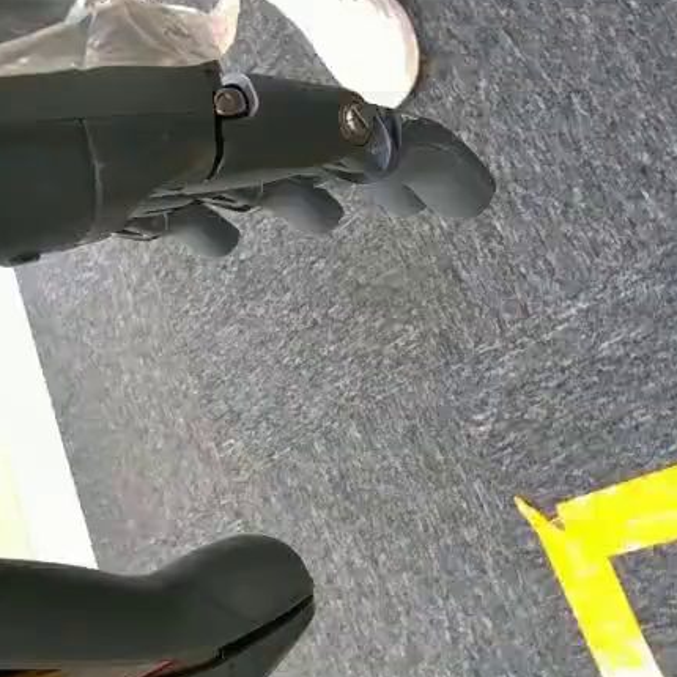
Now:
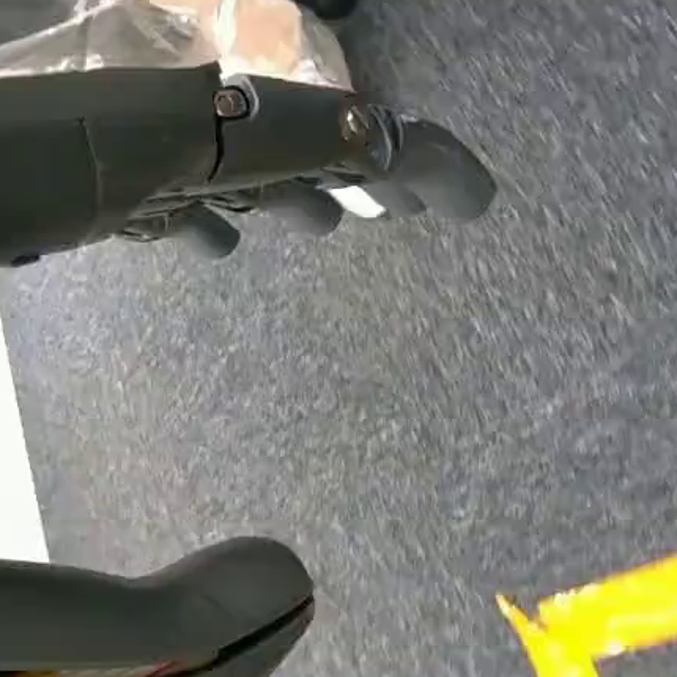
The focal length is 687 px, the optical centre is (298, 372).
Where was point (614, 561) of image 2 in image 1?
[636, 463]
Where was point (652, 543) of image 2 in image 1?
[675, 445]
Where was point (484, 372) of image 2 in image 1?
[504, 274]
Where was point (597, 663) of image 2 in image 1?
[614, 560]
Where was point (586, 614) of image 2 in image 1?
[605, 514]
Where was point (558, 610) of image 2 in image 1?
[576, 510]
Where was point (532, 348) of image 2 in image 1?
[556, 248]
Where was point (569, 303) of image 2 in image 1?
[596, 199]
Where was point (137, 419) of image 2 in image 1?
[149, 330]
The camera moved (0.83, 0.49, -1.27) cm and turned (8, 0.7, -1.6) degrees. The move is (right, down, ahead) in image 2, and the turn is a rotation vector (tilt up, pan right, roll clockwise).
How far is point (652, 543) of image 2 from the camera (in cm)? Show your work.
In image 1: (675, 445)
Lens distortion: small
Corrected for the turn = (675, 445) rotated by (-8, -0.7, 1.6) degrees = (670, 554)
Shift in x = 670 - 652 = 18 px
Pixels from centre = 670 - 298 = 372 px
Depth = (focal length * move right - pixels from centre * move ahead) / shift = (687 * 0.83 - 372 * (-1.27)) / 18 = (570.21 - (-472.44)) / 18 = 1042.65 / 18 = 57.9 cm
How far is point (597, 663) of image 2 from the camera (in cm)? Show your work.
In image 1: (614, 560)
Lens distortion: small
Corrected for the turn = (614, 560) rotated by (-8, -0.7, 1.6) degrees = (613, 676)
Shift in x = 613 - 597 = 16 px
Pixels from centre = 613 - 298 = 315 px
Depth = (focal length * move right - pixels from centre * move ahead) / shift = (687 * 0.83 - 315 * (-1.27)) / 16 = (570.21 - (-400.05)) / 16 = 970.26 / 16 = 60.6 cm
